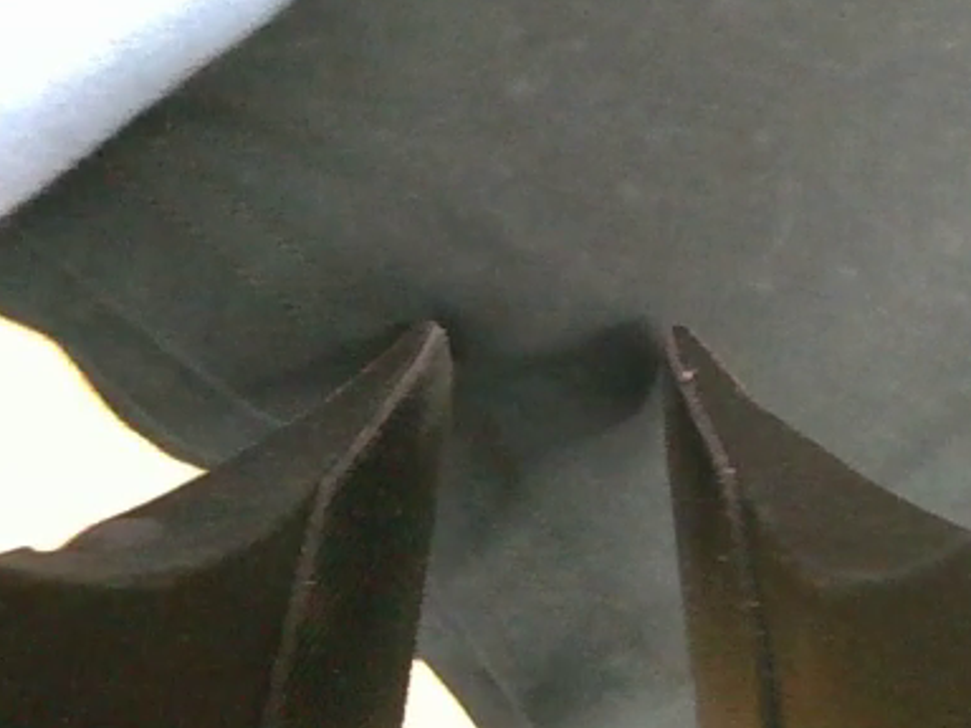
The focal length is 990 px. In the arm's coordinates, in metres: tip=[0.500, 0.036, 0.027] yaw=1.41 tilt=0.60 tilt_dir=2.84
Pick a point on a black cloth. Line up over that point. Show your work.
Black cloth: at (906, 31)
Where the gripper would land: (551, 326)
Error right in the image ≈ 0.055 m
Error up in the image ≈ 0.043 m
Image right, in the arm's axes = (cos(yaw), sin(yaw)) = (cos(1.41), sin(1.41)) = (0.160, 0.987)
Image up, in the arm's axes = (-sin(yaw), cos(yaw)) = (-0.987, 0.160)
Move = error right × image right + error up × image up = 0.055 × (0.160, 0.987) + 0.043 × (-0.987, 0.160) = (-0.034, 0.061) m
Goal = tip + move = (0.500, 0.036) + (-0.034, 0.061) = (0.466, 0.097) m
Distance to move = √((-0.034)² + 0.061²) = 0.070 m
Already lined up (within 0.02 m)? 0.070 ≥ 0.02, so no
